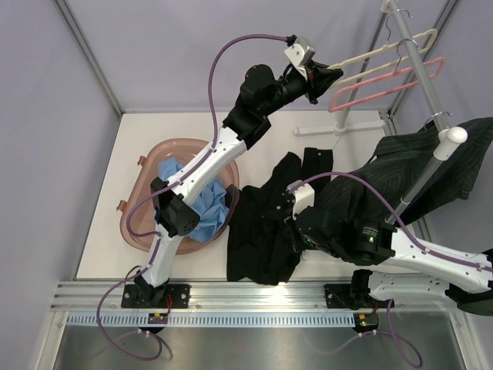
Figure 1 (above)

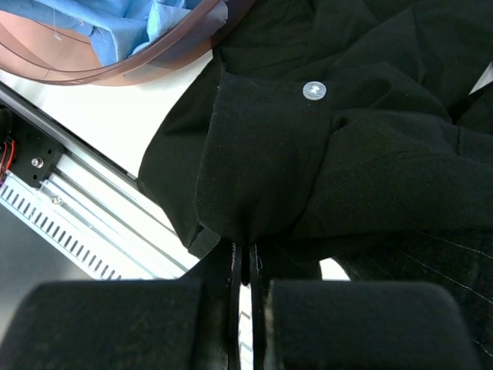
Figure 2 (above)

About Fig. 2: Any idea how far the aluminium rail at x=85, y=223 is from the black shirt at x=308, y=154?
Straight line: 35.7 cm.

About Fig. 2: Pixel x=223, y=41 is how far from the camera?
It's about 34.5 cm away.

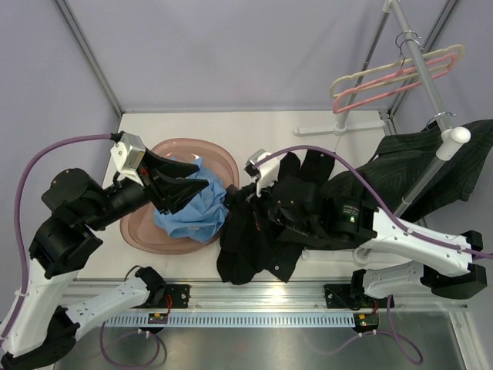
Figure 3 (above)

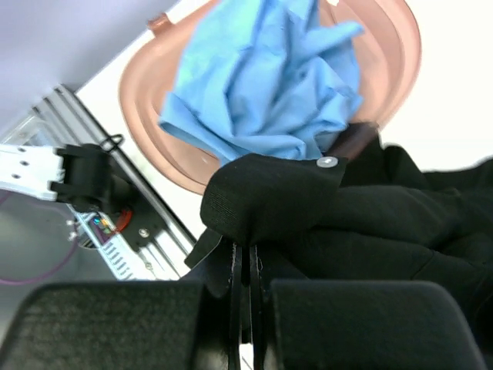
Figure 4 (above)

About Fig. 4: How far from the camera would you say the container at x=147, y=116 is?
47.3 cm from the camera.

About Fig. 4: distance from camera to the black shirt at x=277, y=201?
12.3 cm, roughly.

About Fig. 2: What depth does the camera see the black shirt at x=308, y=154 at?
The depth is 13.7 cm.

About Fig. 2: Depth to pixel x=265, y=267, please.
Estimated at 8.8 cm.

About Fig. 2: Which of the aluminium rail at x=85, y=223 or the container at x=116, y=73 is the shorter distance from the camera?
The nearer one is the container.

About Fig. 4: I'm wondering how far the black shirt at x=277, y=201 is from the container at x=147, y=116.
About 40.8 cm.

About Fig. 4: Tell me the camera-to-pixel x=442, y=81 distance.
The depth is 48.8 cm.

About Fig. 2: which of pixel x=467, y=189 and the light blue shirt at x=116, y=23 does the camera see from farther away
The light blue shirt at x=116, y=23, by depth.

